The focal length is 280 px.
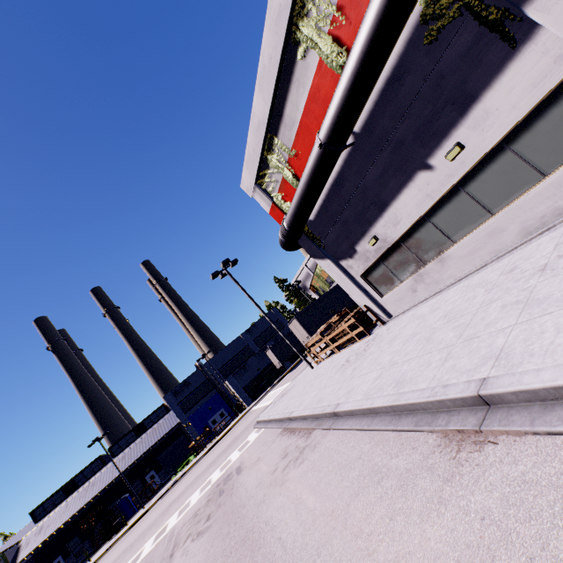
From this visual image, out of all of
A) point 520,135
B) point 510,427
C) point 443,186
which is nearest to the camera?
point 510,427

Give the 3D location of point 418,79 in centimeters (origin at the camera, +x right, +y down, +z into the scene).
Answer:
(378, -558, 779)

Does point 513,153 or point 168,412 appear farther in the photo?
point 168,412

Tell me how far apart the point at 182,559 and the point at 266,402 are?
20.9 m

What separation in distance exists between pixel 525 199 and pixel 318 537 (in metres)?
9.14

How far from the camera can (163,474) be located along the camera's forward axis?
4644 centimetres

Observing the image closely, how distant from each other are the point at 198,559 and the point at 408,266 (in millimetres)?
11709

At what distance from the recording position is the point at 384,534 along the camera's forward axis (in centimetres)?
349

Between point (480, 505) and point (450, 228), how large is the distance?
339 inches

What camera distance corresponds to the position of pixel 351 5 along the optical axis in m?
7.97

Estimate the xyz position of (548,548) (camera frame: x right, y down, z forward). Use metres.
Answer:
(2.06, 2.06, 2.18)

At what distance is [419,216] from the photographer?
993cm

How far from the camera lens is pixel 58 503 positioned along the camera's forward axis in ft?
145

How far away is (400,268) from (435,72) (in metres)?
6.77

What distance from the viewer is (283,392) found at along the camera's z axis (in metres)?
21.5

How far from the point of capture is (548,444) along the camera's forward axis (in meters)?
2.84

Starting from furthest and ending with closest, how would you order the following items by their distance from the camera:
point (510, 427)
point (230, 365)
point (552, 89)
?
point (230, 365), point (552, 89), point (510, 427)

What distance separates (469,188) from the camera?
8453 millimetres

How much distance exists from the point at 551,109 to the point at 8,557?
63.8m

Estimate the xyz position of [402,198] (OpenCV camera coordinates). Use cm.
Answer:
(430, -296, 1001)

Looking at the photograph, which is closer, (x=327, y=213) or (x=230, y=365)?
(x=327, y=213)

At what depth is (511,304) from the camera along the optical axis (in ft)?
17.1
